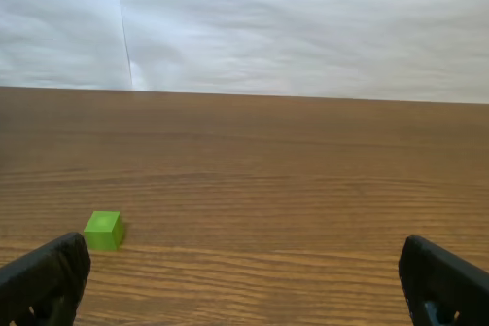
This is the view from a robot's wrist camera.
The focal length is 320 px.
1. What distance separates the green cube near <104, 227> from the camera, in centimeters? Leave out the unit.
30
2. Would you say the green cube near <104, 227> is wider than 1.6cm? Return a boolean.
True
